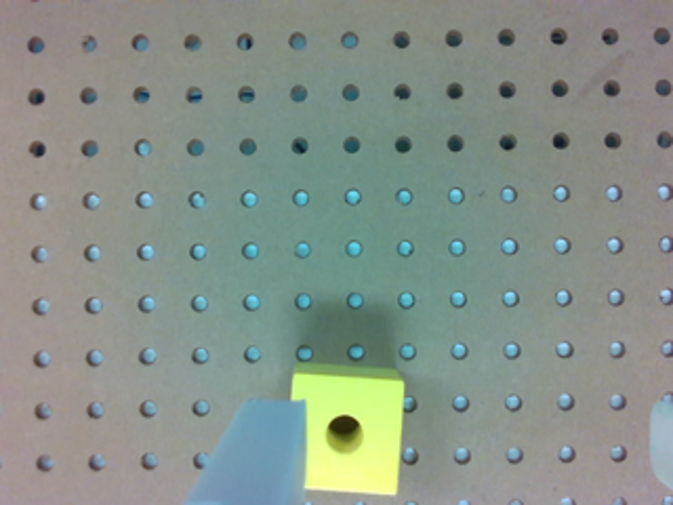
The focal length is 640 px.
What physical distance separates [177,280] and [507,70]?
0.616 ft

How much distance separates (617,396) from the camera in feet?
1.024

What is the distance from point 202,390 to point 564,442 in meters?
0.175

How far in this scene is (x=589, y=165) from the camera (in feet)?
1.019

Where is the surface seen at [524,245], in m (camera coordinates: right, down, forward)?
(0.090, -0.003, 0.311)

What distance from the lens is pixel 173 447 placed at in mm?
311

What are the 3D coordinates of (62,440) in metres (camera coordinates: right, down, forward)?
(-0.133, 0.091, 0.312)

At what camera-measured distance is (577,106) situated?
311mm

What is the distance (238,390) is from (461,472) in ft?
0.373

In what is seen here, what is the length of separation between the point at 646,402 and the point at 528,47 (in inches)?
7.03

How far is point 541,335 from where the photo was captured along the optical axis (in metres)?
0.311

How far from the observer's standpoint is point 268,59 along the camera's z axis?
1.016ft

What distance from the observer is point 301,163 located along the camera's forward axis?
1.019ft

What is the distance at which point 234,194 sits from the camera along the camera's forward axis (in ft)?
1.020

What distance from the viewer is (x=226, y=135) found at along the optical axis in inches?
12.23

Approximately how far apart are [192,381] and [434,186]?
15.0cm

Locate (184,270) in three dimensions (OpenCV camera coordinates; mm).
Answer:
(-74, 9, 311)

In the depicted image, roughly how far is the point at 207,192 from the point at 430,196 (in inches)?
4.23
